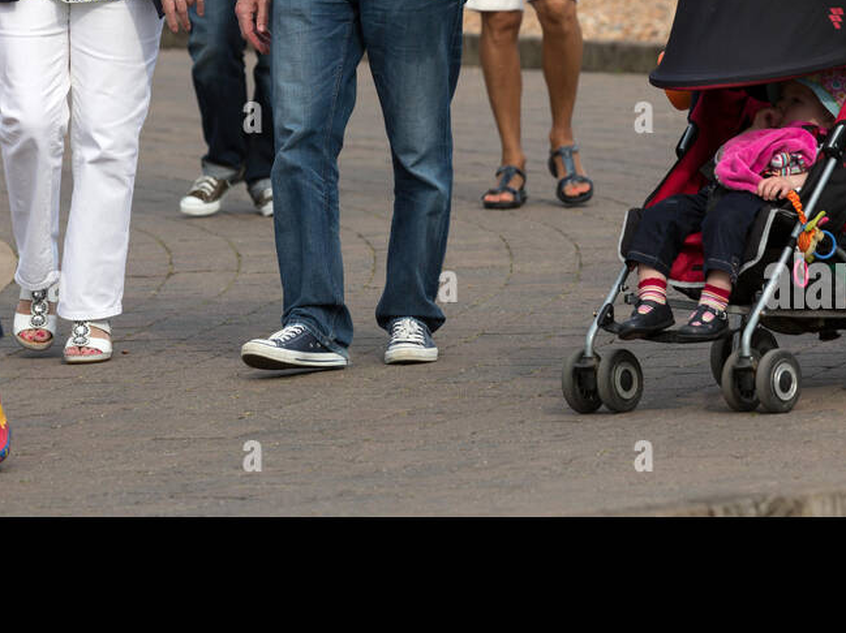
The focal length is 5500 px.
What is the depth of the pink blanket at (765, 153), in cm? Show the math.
Edge pixels: (713, 178), (816, 135)
Actual size ≈ 24.6 cm
Size in the image = √((816 − 713)² + (178 − 135)²) = 112 px
Depth = focal length × actual size ÷ size in the image = 5500 × 24.6 ÷ 112 = 1208.0 cm
